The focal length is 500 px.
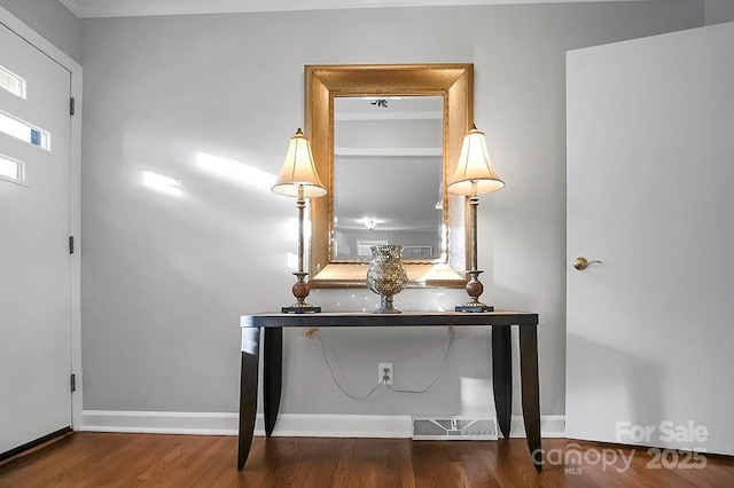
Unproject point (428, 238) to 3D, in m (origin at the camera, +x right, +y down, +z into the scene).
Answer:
(0.32, -0.03, 2.57)

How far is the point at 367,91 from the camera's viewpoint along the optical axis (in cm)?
260

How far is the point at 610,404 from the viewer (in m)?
2.29

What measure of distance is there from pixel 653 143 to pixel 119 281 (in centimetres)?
270

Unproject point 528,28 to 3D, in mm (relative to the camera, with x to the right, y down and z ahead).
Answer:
(828, -1111, 2547)

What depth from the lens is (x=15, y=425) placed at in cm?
220

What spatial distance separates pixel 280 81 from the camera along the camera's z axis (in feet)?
8.48

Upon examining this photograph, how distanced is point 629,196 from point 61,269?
2787 mm

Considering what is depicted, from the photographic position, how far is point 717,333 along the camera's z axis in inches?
84.8

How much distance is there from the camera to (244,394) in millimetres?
2008

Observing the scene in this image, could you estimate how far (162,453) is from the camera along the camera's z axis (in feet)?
7.23

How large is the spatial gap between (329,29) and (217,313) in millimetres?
1588

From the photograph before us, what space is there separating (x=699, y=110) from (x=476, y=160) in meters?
1.00

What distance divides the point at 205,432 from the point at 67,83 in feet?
6.34

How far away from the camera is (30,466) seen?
2059 mm

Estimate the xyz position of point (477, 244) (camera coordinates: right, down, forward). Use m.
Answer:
(0.56, 0.00, 2.50)

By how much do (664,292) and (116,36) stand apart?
9.90 ft

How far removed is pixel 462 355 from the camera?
2.49 meters
